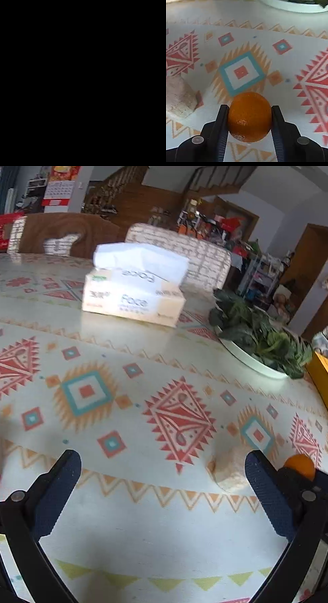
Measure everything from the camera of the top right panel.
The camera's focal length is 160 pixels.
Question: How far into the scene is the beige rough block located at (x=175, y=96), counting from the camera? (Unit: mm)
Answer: Approx. 122 millimeters.

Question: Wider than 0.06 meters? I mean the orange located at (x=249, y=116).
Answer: No.

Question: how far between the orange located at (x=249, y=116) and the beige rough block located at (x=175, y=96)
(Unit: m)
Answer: Approx. 0.066 meters.

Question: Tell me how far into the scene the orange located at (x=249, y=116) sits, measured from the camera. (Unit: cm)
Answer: Approx. 9.8 centimeters.

